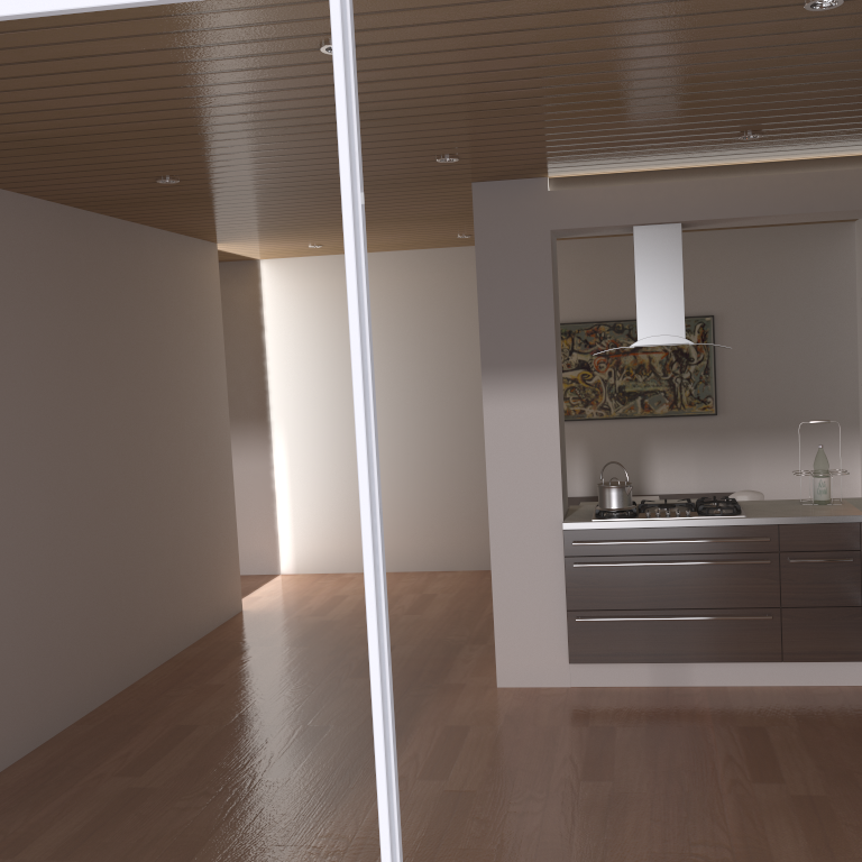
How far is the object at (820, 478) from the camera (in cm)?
538.8
